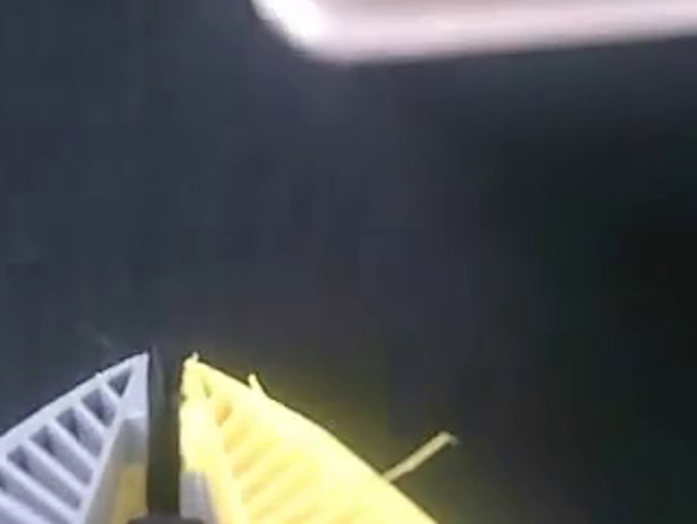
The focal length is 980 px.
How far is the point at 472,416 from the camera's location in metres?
0.17

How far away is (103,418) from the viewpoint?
4.83 inches

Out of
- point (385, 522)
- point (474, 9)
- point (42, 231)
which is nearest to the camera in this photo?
point (385, 522)

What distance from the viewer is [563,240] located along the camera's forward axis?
0.608 ft

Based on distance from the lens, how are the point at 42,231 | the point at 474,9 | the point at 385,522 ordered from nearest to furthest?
the point at 385,522 < the point at 42,231 < the point at 474,9

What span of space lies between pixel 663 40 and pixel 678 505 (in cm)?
9.0

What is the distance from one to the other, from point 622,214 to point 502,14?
0.04m

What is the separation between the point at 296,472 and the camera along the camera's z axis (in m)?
0.11

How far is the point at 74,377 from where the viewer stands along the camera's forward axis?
163 millimetres

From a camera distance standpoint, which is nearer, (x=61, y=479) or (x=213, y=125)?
(x=61, y=479)

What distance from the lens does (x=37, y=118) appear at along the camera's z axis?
0.17m

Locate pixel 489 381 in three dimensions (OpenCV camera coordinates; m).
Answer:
(0.025, 0.021, 0.175)

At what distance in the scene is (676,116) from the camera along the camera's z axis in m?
0.20

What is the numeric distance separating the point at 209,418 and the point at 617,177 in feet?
0.34

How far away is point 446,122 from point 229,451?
3.71 inches

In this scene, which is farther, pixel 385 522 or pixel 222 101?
pixel 222 101

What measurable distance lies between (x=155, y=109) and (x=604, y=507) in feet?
0.35

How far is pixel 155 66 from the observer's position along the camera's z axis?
0.18 metres

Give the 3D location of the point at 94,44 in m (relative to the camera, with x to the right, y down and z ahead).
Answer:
(-0.048, -0.041, 0.180)

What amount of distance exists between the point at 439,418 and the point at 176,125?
2.78 inches

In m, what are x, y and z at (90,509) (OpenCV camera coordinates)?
(-0.027, 0.026, 0.101)

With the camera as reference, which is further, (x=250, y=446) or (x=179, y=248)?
(x=179, y=248)

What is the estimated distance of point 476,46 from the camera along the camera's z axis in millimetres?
194
